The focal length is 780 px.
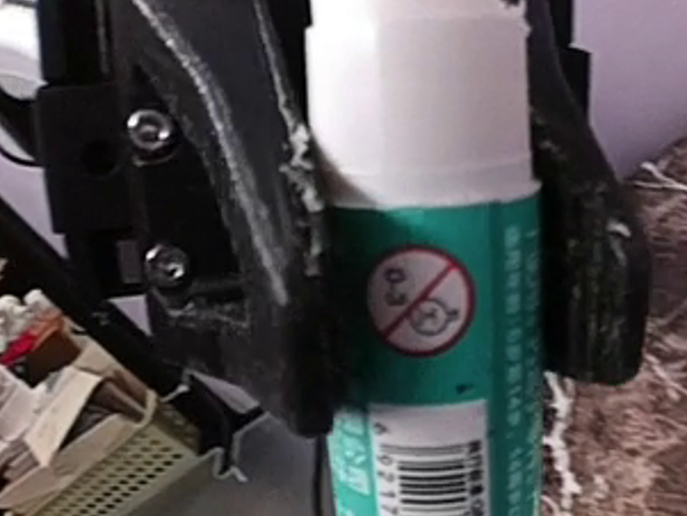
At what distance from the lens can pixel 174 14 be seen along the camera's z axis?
93mm

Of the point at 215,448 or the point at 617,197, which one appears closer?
the point at 617,197

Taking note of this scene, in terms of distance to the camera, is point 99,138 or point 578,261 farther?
point 99,138

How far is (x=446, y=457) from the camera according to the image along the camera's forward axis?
0.235ft

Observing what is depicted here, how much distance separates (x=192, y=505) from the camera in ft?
2.434

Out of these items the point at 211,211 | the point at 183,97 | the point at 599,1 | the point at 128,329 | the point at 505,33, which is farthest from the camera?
the point at 128,329

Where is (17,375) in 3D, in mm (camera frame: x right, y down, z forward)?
(-578, 206, 1295)

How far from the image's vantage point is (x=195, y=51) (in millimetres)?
86

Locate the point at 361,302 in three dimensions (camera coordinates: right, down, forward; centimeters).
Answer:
(0.2, 0.4, 6.9)

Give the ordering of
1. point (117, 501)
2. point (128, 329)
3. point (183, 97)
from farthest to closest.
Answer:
point (117, 501) > point (128, 329) > point (183, 97)

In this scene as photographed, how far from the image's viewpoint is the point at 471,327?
68 millimetres

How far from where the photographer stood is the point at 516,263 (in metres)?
0.069

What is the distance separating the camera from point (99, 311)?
2.369 feet

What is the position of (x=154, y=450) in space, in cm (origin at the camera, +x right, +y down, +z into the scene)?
(-19.9, 19.8, 78.3)

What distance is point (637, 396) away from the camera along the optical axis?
44.9cm

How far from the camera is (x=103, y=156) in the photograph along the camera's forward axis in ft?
0.443

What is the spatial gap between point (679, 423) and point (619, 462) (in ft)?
0.136

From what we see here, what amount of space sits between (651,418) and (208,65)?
1.351ft

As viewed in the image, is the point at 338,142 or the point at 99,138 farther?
the point at 99,138

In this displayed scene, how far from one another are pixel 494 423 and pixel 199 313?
0.159 feet

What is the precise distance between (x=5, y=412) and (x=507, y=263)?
52.21 inches

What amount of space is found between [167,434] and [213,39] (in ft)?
2.408

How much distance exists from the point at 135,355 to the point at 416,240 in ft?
2.355
